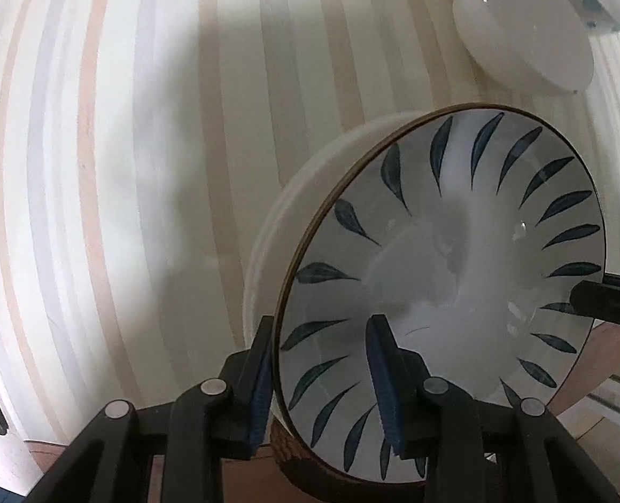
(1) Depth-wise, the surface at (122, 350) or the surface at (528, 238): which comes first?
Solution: The surface at (528, 238) is nearer the lens.
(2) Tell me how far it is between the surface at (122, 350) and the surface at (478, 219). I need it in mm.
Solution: 213mm
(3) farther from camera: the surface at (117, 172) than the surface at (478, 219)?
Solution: yes
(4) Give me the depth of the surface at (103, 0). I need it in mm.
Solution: 147mm, roughly.
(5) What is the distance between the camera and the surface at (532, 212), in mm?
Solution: Looks like 129mm.
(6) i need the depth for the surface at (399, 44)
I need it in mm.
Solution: Somewhere near 179mm.
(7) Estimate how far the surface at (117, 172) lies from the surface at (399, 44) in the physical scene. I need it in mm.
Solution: approx 196mm
